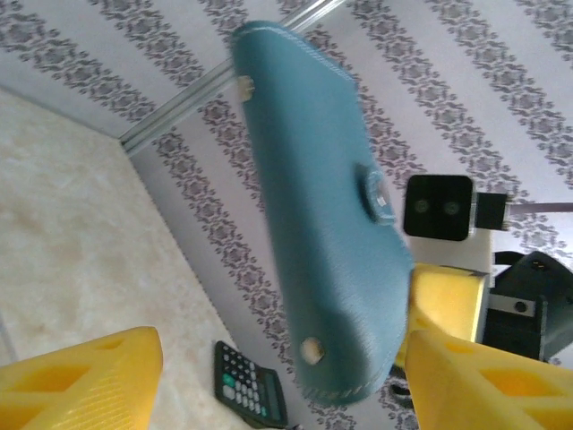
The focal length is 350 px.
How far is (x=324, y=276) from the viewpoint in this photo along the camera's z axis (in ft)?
0.303

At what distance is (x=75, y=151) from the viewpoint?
570 mm

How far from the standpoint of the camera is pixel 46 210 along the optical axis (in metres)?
0.428

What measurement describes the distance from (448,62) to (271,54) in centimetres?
75.4

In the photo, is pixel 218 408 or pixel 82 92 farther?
pixel 82 92

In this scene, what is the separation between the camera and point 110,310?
0.427m

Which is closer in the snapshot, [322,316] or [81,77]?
[322,316]

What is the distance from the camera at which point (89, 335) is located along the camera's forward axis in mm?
375

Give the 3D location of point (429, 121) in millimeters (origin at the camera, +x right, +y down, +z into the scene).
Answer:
(300, -195, 706)

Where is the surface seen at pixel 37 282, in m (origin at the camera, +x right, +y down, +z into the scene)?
(-0.248, 0.066, 0.355)

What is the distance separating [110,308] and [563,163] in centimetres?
80.4

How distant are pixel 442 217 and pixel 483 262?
0.116ft

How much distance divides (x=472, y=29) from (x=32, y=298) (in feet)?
2.813

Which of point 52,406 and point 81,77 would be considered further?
point 81,77

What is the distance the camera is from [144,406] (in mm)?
84

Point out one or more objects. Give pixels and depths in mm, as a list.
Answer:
- black calculator (252, 390): 581 mm

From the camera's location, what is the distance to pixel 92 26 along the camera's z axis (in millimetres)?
527

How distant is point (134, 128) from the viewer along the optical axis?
2.625 feet
